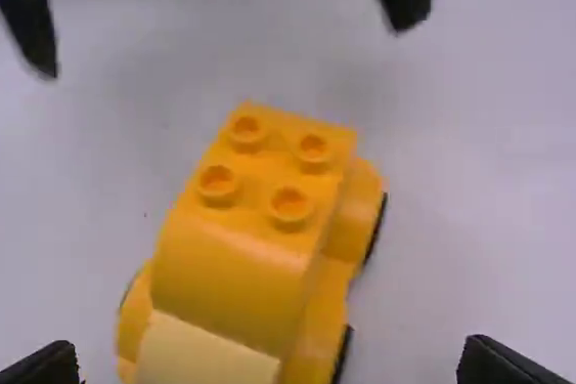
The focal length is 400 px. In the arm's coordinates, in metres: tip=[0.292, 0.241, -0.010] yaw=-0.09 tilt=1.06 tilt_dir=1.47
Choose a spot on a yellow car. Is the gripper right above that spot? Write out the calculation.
Yellow car: pixel (247, 270)
Where the gripper would land: (271, 360)
Gap right in the image ≈ -0.005 m
Gap up in the image ≈ 0.013 m
Image right, in the arm's axes = (cos(yaw), sin(yaw)) = (cos(-0.09), sin(-0.09)) = (0.996, -0.090)
Image up, in the arm's axes = (-sin(yaw), cos(yaw)) = (0.090, 0.996)
Move = gap right × image right + gap up × image up = -0.005 × (0.996, -0.090) + 0.013 × (0.090, 0.996) = (-0.004, 0.013) m
Goal = tip + move = (0.292, 0.241) + (-0.004, 0.013) = (0.288, 0.254) m
Length of the move = √((-0.004)² + 0.013²) = 0.014 m
Lined up (within 0.02 m)? 0.014 < 0.02, so yes
